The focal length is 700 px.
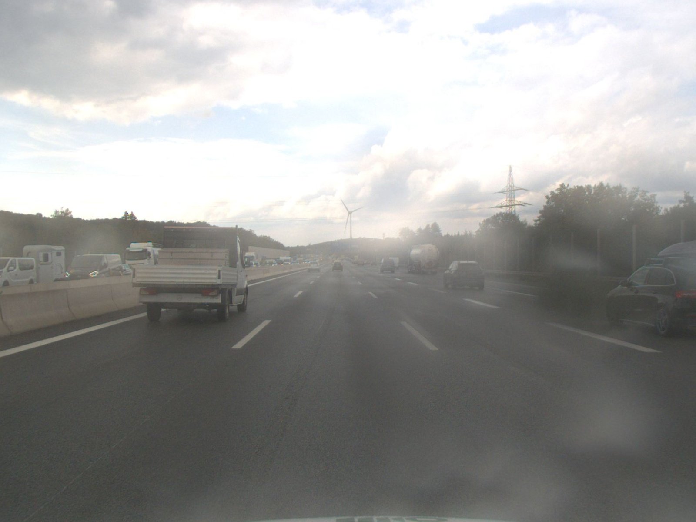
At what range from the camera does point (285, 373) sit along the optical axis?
938 centimetres

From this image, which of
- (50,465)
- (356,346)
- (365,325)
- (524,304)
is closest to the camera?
(50,465)

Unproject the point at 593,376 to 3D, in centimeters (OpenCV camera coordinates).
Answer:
(322, 145, 918)

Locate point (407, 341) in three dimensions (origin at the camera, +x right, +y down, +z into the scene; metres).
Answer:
(1.14, 1.47, 13.52)

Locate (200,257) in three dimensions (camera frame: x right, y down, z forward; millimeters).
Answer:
(-3492, -86, 16635)

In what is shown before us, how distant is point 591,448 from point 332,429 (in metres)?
2.20

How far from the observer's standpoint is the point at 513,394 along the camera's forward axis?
8036 mm

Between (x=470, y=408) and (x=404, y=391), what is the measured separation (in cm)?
110

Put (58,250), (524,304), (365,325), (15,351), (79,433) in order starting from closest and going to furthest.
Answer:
1. (79,433)
2. (15,351)
3. (365,325)
4. (524,304)
5. (58,250)

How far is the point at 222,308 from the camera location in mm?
17519

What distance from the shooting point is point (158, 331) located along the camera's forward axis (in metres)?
14.9

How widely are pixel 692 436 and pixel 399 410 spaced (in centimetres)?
270

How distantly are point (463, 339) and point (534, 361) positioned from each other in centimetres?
283

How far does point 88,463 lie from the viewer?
17.0ft

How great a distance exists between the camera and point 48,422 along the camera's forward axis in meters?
6.51

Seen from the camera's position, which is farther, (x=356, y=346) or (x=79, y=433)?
(x=356, y=346)

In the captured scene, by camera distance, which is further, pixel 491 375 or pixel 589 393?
pixel 491 375

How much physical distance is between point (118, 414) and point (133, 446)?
46.7 inches

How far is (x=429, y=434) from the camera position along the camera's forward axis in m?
6.12

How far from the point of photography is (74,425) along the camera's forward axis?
250 inches

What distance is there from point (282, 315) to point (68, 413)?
1263cm

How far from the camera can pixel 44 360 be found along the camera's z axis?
10.4 m

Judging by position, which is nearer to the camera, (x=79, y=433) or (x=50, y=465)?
(x=50, y=465)
